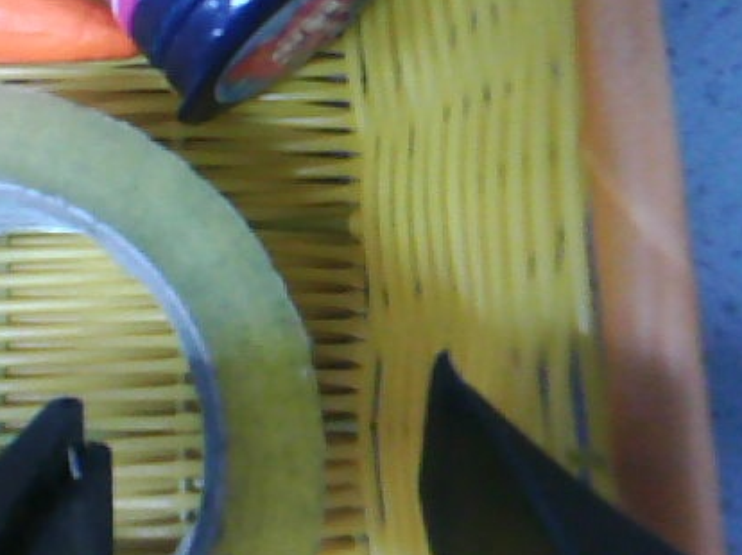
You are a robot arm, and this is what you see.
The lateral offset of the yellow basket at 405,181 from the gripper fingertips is 2.7 centimeters right.
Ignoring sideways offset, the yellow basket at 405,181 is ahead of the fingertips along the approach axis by 6.1 centimeters.
